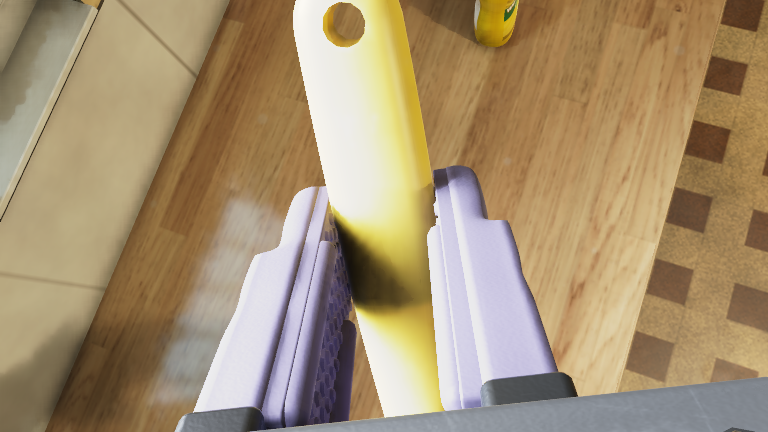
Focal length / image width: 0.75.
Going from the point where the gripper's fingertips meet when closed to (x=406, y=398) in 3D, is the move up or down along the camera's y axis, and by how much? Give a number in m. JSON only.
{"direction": "down", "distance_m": 0.046}

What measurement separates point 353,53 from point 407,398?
0.09m

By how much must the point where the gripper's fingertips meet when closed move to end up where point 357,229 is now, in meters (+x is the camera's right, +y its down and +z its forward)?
(-0.008, 0.001, -0.017)

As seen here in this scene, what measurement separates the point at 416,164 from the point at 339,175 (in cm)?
1.8

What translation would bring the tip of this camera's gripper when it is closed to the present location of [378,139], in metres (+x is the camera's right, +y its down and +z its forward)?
(-0.003, -0.019, -0.027)

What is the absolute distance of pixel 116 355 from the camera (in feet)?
2.35

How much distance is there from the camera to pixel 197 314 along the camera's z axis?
71.3 cm

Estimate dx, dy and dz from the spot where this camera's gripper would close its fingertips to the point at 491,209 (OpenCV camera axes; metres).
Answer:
(0.126, -0.010, 0.538)

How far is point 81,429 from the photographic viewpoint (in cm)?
70.2

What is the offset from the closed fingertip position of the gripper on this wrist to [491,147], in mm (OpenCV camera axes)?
(129, -85, 555)

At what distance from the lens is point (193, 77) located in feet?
2.54

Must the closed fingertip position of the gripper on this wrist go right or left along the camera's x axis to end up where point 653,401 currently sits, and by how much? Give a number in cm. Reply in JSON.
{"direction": "right", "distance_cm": 2.7}

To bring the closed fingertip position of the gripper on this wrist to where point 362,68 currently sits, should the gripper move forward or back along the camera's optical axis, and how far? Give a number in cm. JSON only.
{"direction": "back", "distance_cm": 3.3}

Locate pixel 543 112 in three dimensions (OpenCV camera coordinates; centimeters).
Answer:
(19.4, -12.6, 70.9)

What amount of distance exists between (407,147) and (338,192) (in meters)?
0.02

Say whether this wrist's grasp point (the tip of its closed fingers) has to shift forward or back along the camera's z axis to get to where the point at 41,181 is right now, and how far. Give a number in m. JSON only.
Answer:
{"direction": "forward", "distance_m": 0.428}

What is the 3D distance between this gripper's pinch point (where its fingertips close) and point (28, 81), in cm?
54.6

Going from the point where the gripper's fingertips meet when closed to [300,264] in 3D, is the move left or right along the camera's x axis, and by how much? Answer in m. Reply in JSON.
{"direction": "left", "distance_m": 0.019}

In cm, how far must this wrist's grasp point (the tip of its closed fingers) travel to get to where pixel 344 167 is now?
2.8

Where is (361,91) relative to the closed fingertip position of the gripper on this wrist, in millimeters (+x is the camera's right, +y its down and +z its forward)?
(-7, -28, -31)
